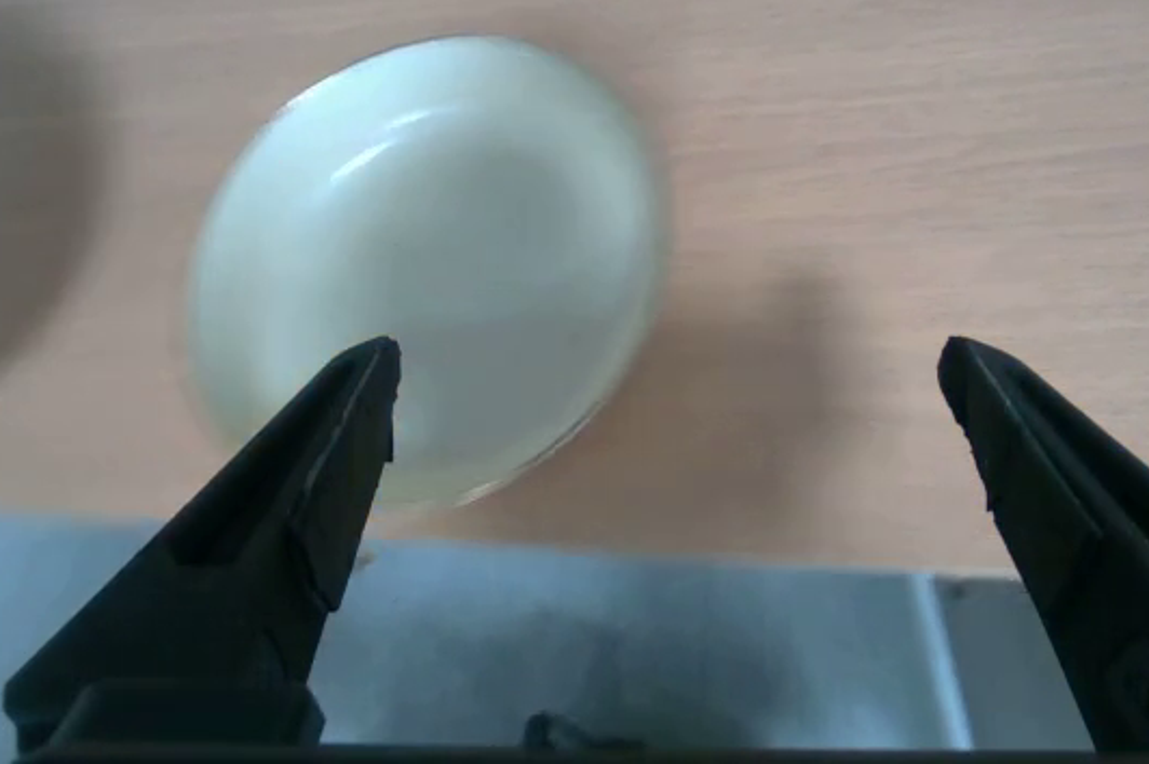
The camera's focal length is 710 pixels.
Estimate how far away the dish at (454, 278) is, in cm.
23.8
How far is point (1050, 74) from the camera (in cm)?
22.6
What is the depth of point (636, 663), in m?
0.899
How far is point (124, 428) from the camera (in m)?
0.255
